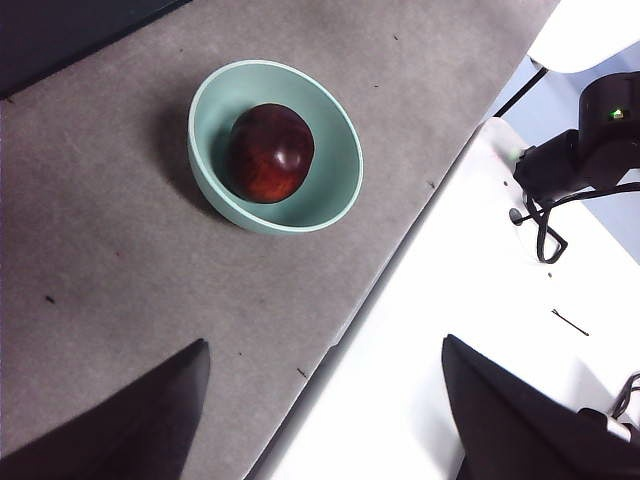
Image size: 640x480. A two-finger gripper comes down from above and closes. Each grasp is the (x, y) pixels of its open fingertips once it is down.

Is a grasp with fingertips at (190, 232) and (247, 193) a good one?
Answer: Yes

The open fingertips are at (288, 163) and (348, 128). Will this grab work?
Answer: No

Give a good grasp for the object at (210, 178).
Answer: [[291, 179], [343, 226]]

